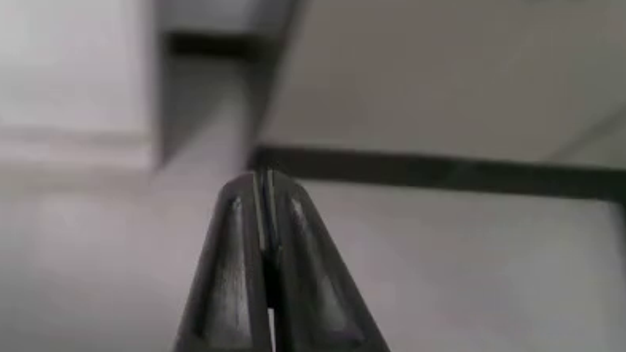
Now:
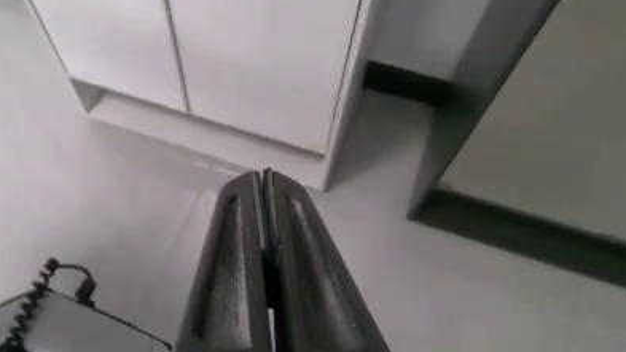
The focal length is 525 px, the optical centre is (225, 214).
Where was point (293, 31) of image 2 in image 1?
[77, 22]
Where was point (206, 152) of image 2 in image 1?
[26, 160]
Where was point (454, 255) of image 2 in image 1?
hidden
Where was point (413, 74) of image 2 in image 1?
[211, 34]
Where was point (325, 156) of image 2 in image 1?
[150, 137]
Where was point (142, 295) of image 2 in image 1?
[2, 327]
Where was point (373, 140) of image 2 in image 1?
[191, 108]
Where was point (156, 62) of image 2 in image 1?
out of view
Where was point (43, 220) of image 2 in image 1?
out of view
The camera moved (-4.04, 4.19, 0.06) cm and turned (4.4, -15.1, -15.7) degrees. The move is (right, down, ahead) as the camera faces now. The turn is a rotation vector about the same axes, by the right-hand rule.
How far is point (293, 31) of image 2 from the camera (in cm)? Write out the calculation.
Match in image 1: (77, 22)
Lens distortion: small
Corrected for the turn = (77, 22) rotated by (-4.4, 15.1, 15.7) degrees = (268, 58)
Shift in y = 58 − 31 = 27 px
Pixels from centre = 58 − 214 = -156 px
Depth = (focal length × move down − pixels from centre × move ahead) ÷ shift = (525 × 4.19 − (-156) × 0.06) ÷ 27 = (2199.75 − (-9.36)) ÷ 27 = 2209.11 ÷ 27 = 81.8 cm
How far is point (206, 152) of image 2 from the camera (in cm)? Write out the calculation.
Match in image 1: (26, 160)
Lens distortion: small
Corrected for the turn = (26, 160) rotated by (-4.4, 15.1, 15.7) degrees = (187, 172)
Shift in y = 172 − 152 = 20 px
Pixels from centre = 172 − 214 = -42 px
Depth = (focal length × move down − pixels from centre × move ahead) ÷ shift = (525 × 4.19 − (-42) × 0.06) ÷ 20 = (2199.75 − (-2.52)) ÷ 20 = 2202.27 ÷ 20 = 110.1 cm
